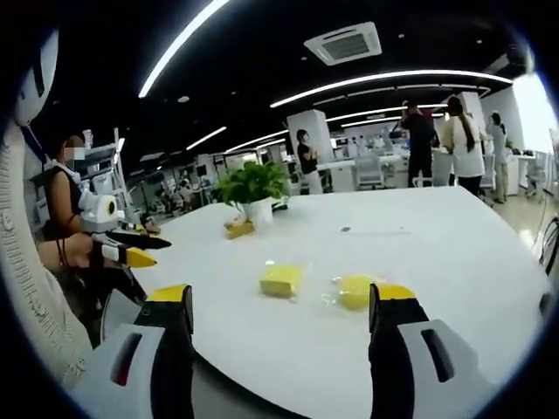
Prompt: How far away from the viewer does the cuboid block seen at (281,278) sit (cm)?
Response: 39.9cm

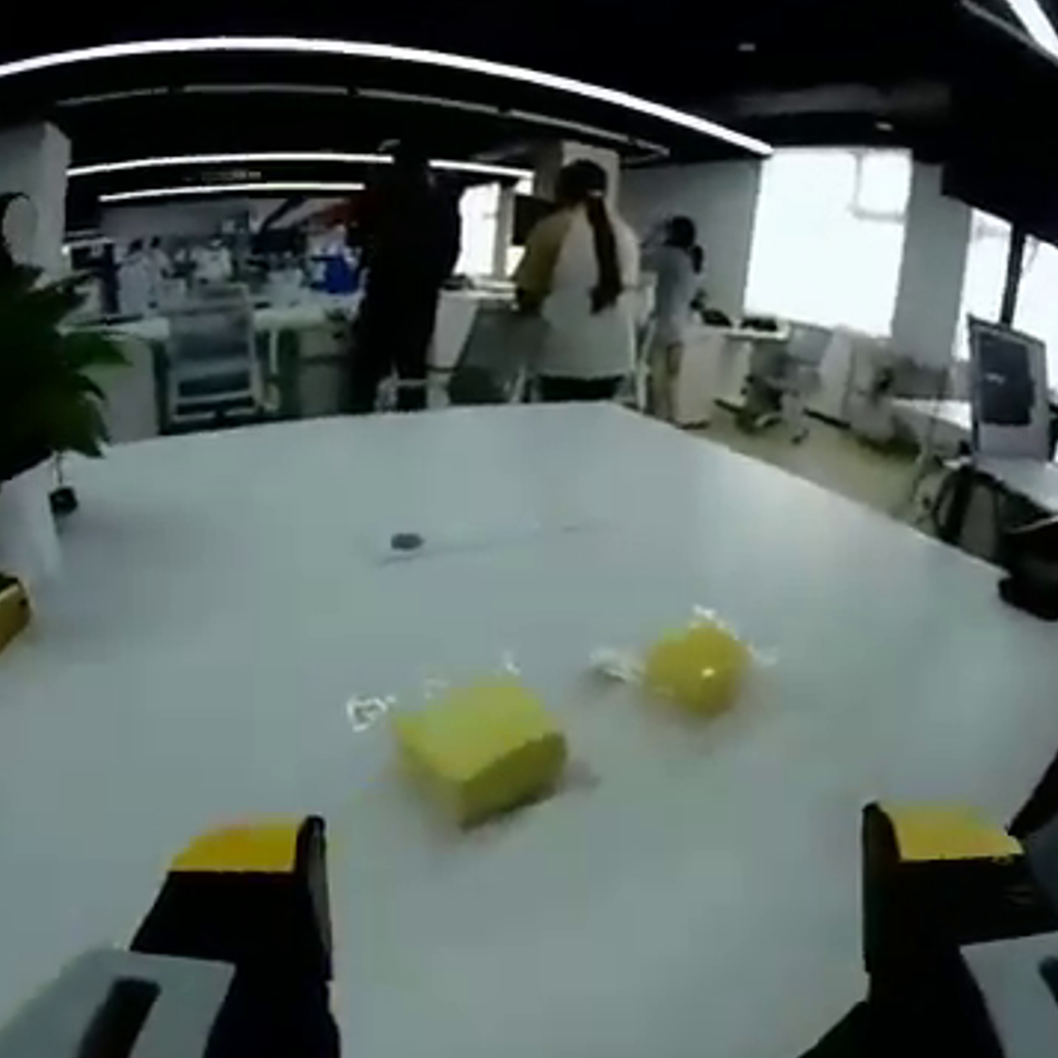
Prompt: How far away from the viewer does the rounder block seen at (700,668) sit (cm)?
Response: 45.4cm

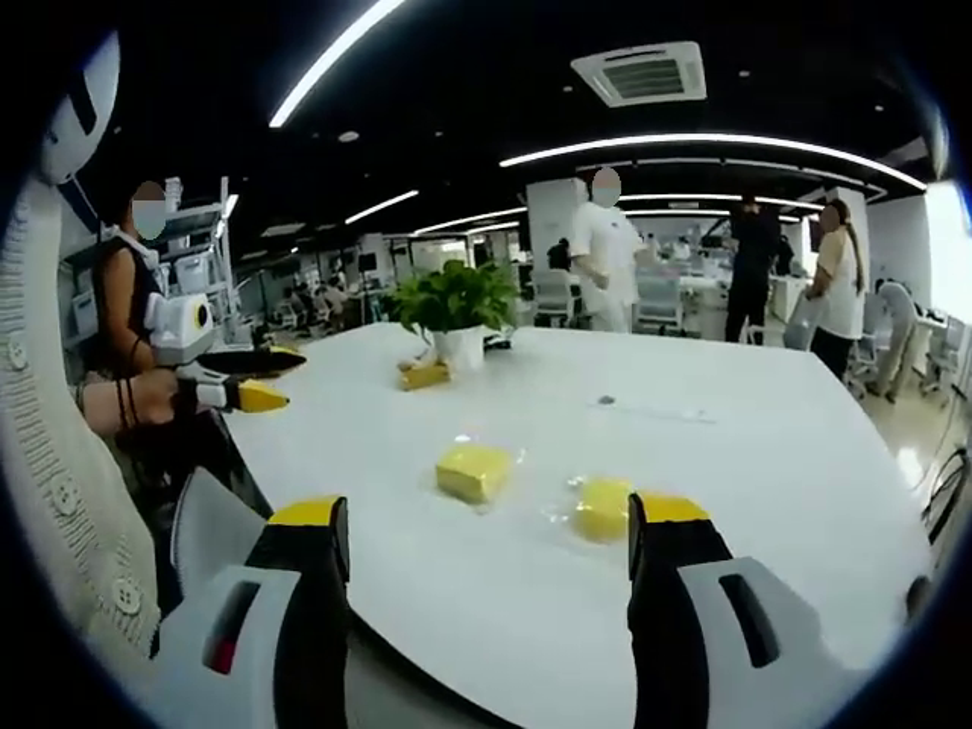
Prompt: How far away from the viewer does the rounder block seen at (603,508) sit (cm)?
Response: 32.4cm

